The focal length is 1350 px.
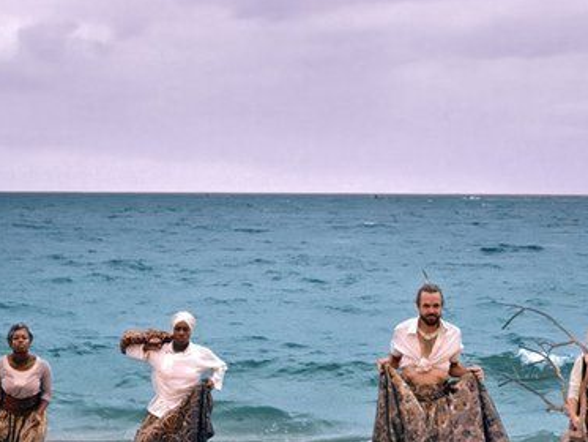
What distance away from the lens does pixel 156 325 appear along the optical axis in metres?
30.9

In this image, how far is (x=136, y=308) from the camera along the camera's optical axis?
33.5m

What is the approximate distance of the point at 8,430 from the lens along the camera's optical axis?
10356 millimetres

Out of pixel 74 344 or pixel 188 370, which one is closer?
pixel 188 370

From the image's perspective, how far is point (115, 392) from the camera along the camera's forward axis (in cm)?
2080

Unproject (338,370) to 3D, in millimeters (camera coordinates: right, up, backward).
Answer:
(752, -2545, -23038)

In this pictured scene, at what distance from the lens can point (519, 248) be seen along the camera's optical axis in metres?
53.7

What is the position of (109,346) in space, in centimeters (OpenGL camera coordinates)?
(-355, -241, -2584)

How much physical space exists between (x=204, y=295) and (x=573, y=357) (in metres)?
12.7

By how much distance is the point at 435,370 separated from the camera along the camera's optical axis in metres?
8.54

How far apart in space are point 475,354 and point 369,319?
6.31 meters

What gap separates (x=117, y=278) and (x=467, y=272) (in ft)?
37.1

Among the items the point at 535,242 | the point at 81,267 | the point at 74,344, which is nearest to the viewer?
the point at 74,344

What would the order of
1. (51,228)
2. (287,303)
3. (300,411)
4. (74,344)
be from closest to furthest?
(300,411) < (74,344) < (287,303) < (51,228)

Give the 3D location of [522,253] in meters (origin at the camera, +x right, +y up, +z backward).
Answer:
(8.59, -1.23, -51.18)

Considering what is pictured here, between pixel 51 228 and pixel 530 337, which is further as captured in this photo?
pixel 51 228

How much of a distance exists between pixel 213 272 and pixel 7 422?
32520mm

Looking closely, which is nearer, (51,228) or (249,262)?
(249,262)

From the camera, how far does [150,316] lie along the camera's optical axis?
32.4 m

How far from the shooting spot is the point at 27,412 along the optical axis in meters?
10.3

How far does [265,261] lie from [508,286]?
1091cm

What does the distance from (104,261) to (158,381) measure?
37.4 metres

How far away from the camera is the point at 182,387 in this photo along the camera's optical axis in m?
9.51
